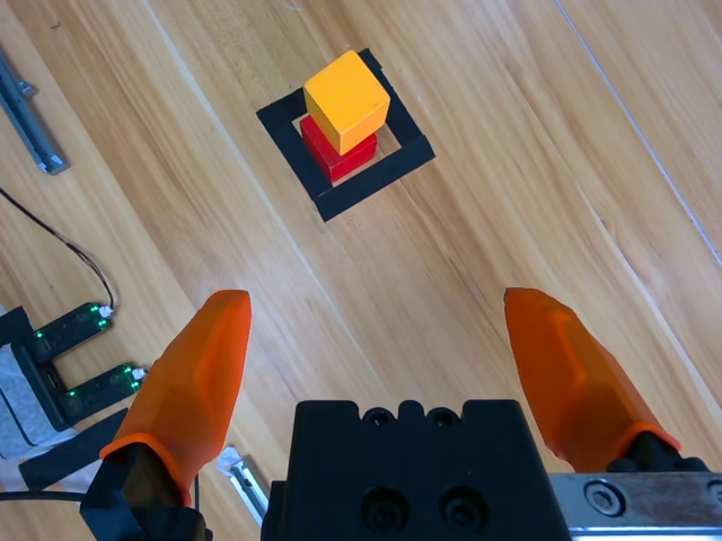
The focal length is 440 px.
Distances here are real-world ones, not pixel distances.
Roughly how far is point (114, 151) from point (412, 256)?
0.802ft

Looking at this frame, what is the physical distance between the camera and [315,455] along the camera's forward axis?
73 millimetres

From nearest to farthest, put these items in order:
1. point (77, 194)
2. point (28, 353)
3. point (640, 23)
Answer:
point (28, 353)
point (77, 194)
point (640, 23)

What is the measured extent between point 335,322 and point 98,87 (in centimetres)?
26.0

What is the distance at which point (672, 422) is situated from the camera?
1.149ft

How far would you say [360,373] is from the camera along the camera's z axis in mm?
341

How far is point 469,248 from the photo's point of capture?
1.142 ft

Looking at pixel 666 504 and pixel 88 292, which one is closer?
pixel 666 504

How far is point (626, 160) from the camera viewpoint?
355 millimetres

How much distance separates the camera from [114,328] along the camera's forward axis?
33.4 centimetres

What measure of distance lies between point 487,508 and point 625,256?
0.35 meters

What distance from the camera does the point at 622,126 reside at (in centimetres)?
35.6

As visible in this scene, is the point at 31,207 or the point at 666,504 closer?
the point at 666,504

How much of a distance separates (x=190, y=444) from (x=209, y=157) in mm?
288

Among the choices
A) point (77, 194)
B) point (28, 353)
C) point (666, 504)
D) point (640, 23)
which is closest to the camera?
point (666, 504)

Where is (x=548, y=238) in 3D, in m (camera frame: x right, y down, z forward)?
(0.150, -0.033, 0.351)

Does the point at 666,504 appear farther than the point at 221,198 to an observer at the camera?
No

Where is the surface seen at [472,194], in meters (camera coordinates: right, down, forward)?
(0.088, -0.068, 0.350)

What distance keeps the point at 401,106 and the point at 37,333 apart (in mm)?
324

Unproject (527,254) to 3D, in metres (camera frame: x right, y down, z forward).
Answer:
(0.132, -0.020, 0.350)

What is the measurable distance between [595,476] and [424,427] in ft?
0.10

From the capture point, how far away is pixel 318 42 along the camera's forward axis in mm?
349

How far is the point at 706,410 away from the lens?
35.1 centimetres
